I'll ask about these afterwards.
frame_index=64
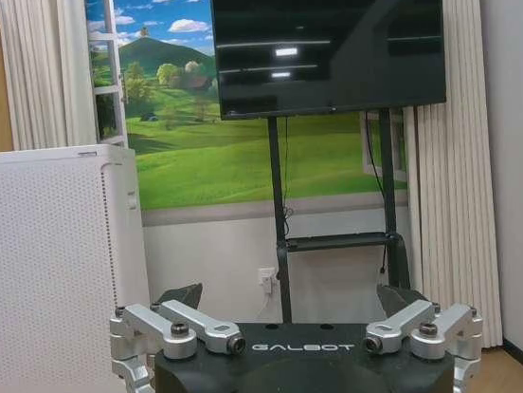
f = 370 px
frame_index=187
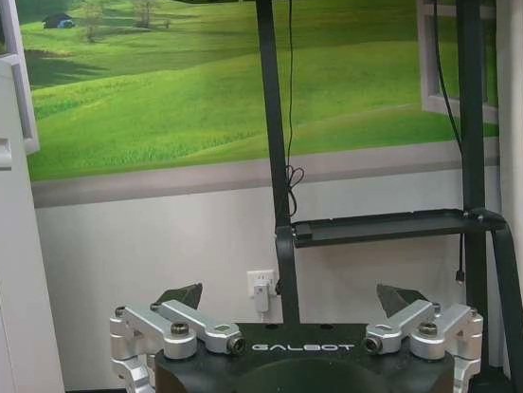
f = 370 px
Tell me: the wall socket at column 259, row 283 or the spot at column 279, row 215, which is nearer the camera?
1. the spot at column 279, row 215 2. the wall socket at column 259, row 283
1. the spot at column 279, row 215
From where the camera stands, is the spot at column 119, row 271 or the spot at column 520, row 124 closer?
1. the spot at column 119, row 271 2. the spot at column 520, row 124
2. the spot at column 520, row 124
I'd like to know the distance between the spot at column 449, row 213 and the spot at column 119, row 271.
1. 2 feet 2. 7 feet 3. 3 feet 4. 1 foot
3. 3 feet
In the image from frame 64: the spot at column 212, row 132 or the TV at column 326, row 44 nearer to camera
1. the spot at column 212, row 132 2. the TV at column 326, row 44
2. the TV at column 326, row 44
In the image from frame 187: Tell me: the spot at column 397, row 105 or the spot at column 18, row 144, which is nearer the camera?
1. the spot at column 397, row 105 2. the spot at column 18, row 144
2. the spot at column 18, row 144
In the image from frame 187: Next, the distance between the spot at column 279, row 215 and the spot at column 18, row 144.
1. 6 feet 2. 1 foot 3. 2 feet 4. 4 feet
3. 2 feet
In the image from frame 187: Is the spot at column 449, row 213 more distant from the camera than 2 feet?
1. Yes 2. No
1. Yes
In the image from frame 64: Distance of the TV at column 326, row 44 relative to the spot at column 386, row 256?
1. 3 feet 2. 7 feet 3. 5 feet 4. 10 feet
1. 3 feet
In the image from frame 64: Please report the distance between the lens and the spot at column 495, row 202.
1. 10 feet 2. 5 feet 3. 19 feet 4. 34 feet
2. 5 feet
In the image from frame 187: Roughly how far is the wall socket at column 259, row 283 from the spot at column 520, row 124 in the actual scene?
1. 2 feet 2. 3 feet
2. 3 feet
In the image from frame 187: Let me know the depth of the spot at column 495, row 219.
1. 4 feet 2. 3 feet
2. 3 feet
